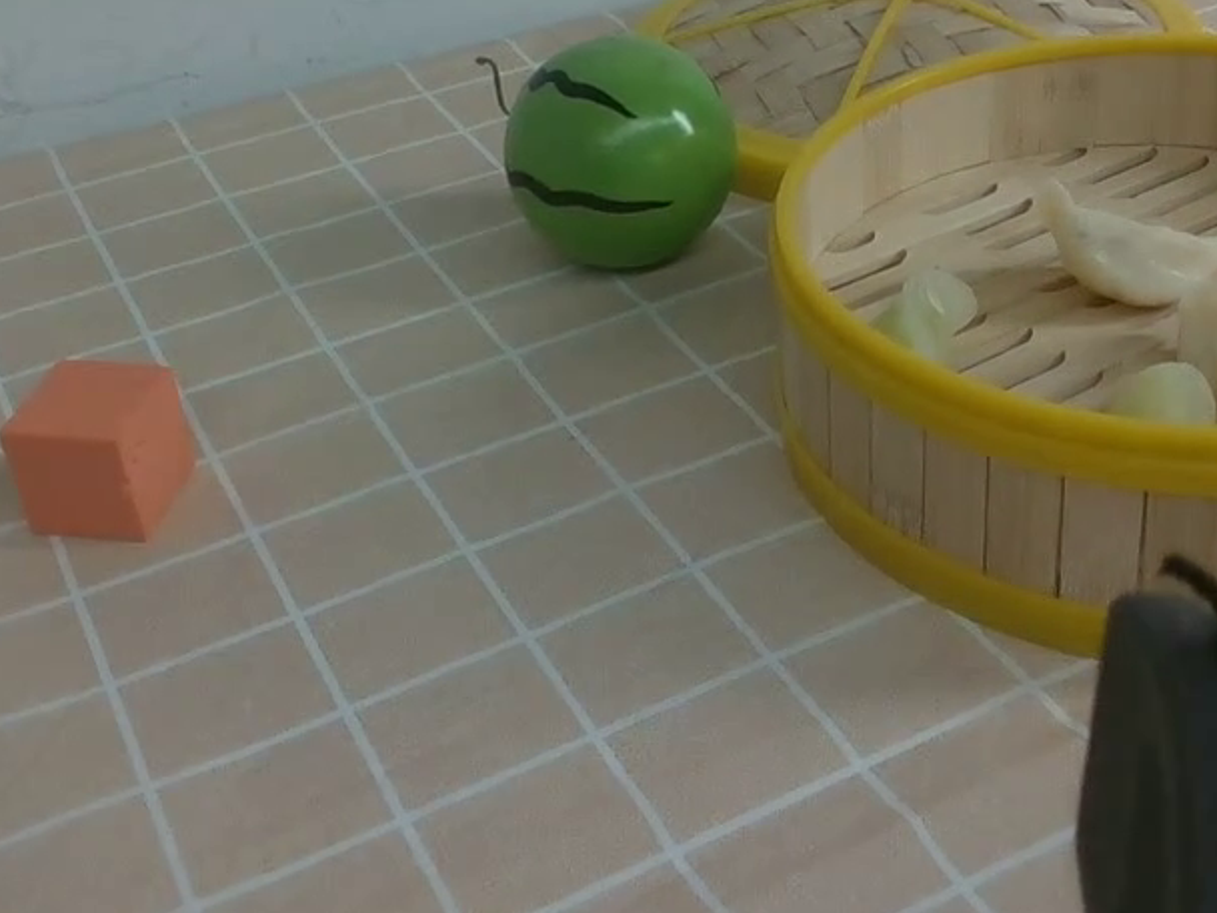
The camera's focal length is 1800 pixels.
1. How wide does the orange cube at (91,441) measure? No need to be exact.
2 in
